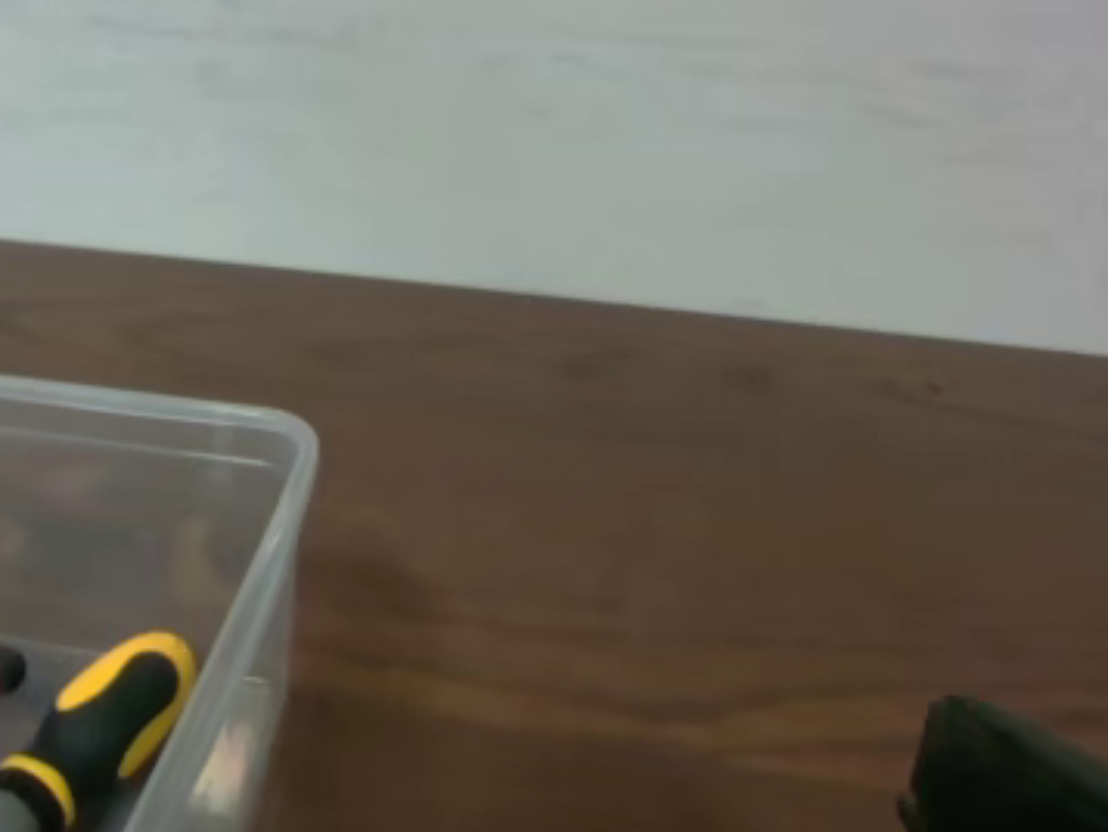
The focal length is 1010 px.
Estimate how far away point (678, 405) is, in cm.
50.5
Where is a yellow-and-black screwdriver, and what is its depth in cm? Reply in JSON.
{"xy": [116, 709], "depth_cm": 28.0}
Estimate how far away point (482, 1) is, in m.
0.54
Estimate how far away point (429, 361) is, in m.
0.53
